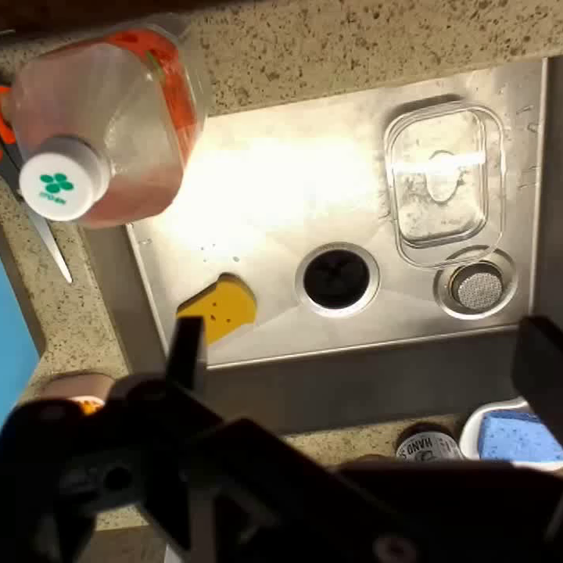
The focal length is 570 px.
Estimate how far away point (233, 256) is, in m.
0.751
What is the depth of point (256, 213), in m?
0.722
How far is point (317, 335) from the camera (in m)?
0.809
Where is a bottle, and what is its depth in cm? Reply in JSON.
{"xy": [112, 125], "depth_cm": 25.5}
